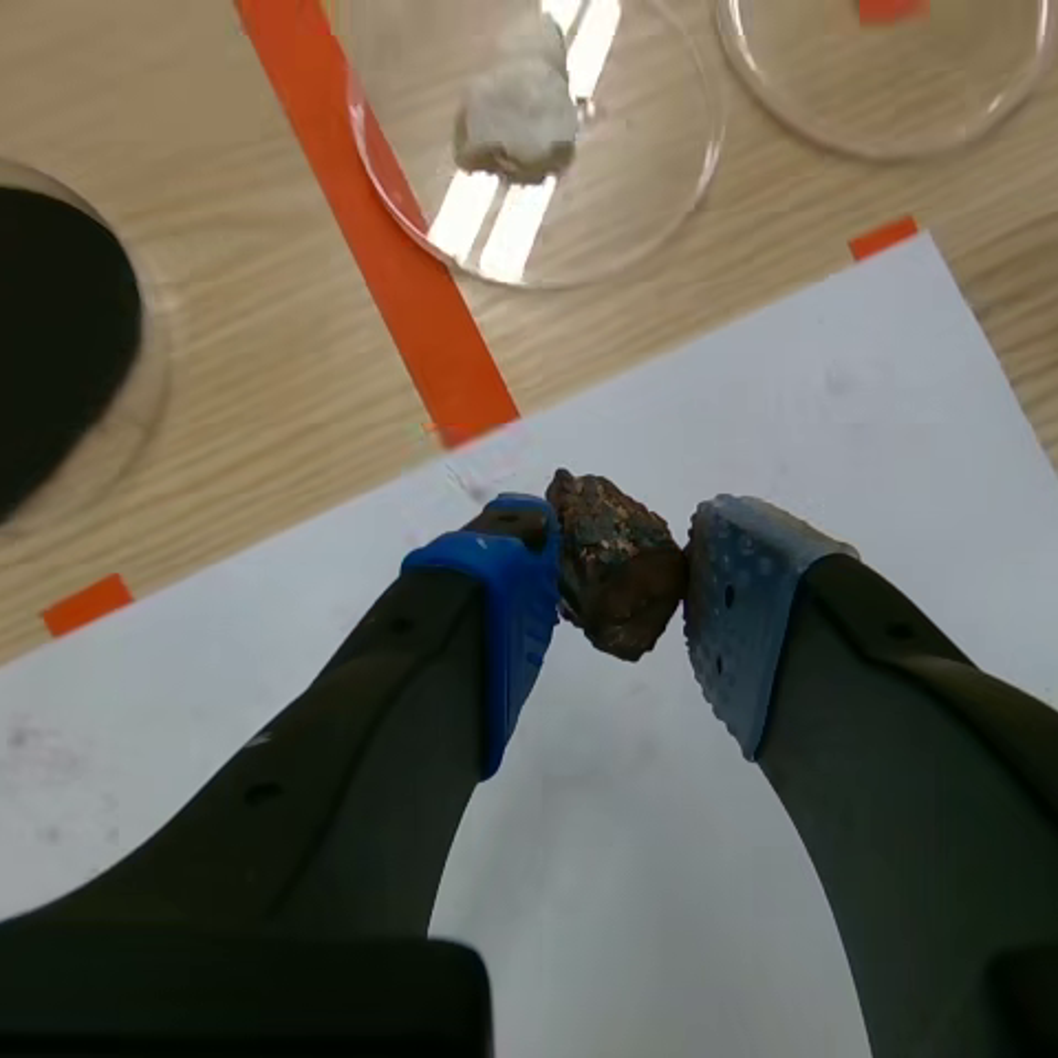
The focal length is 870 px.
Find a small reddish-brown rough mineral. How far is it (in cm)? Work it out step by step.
Location: (622, 560)
Opposite edges: (610, 483), (634, 660)
Span in the image = √((634 - 610)² + (660 - 483)²) = 179 px
True span ≈ 3.3 cm
Depth = focal length × true span / span in the image = 870 × 3.3 / 179 = 16.0 cm
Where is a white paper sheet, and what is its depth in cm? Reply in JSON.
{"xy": [633, 887], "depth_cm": 20.3}
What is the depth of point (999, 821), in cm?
7.8
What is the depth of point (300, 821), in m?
0.075
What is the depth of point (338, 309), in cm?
21.0
